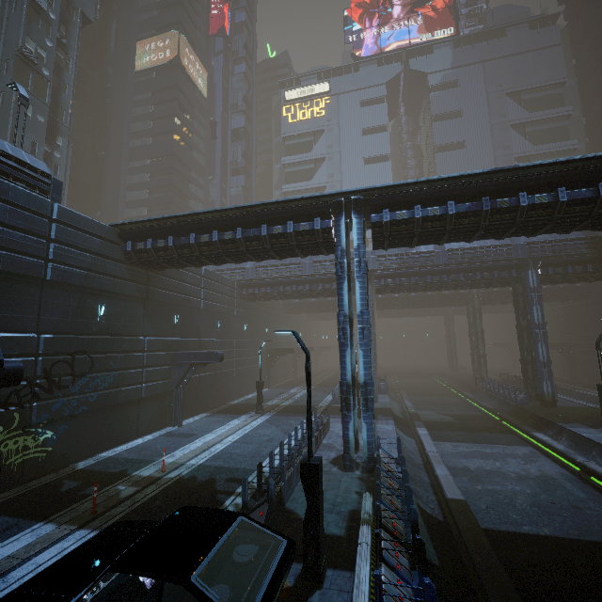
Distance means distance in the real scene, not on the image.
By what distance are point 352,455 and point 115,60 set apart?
65.8 meters

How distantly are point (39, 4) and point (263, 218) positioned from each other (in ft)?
109

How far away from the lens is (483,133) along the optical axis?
5178cm

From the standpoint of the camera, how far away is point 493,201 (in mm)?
12516

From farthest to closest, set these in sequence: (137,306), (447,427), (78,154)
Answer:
(78,154) > (447,427) > (137,306)

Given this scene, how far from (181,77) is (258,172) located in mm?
30549

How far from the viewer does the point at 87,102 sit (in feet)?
151

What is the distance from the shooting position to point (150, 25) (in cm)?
5144

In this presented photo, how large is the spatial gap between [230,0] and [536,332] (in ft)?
267

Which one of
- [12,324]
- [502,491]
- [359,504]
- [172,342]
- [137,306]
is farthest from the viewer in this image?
[172,342]

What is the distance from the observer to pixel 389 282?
91.0 ft

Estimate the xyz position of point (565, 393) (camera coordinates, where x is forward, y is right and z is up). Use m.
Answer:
(29.80, 26.21, -9.17)

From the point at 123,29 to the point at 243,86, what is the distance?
2057 cm

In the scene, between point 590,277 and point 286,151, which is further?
point 286,151

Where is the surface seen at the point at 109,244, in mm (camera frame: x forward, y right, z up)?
(16375, -10413, 3096)

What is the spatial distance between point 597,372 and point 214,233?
47.1m

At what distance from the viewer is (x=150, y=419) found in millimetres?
18812

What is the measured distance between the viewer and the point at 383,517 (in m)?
7.51

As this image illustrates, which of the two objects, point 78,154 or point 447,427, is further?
point 78,154

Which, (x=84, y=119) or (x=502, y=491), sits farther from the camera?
(x=84, y=119)

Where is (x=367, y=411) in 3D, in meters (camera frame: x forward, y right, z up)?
(12.55, 2.76, -4.61)

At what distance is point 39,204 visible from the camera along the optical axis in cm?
1301

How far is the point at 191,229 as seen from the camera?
15.9 m
